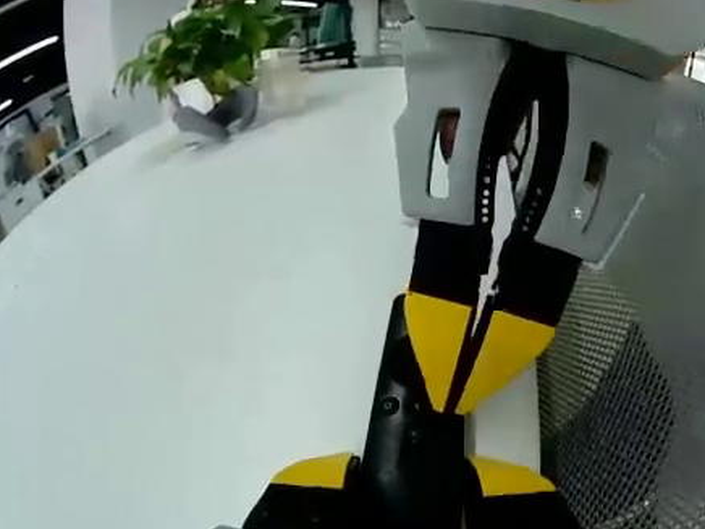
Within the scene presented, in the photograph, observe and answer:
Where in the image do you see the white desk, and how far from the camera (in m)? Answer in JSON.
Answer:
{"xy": [173, 356], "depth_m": 0.182}

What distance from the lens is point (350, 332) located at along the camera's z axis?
7.15 inches

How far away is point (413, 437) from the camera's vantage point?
107mm

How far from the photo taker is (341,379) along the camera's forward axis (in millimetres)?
159

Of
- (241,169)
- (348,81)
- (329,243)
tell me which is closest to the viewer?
(329,243)

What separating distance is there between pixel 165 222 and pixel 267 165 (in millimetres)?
146

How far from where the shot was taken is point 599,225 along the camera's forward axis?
0.08 m

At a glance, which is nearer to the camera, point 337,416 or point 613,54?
point 613,54

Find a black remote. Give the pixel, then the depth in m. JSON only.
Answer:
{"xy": [413, 518], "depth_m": 0.083}

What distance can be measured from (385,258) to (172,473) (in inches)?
7.25

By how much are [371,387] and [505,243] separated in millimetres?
94

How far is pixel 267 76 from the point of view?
0.58 metres

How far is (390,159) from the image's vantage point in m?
0.38

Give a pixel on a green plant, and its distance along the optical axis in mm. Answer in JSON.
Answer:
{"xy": [206, 49], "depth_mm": 507}

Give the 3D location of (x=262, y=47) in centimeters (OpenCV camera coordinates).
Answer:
(-19.1, -41.3, 54.8)

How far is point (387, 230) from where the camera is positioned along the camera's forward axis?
0.841 ft

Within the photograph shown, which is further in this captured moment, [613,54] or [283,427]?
[283,427]

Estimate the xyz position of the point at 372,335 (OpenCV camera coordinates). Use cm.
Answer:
(1.0, 3.8, 17.8)

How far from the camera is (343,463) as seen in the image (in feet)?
0.30

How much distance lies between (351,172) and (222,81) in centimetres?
41.8
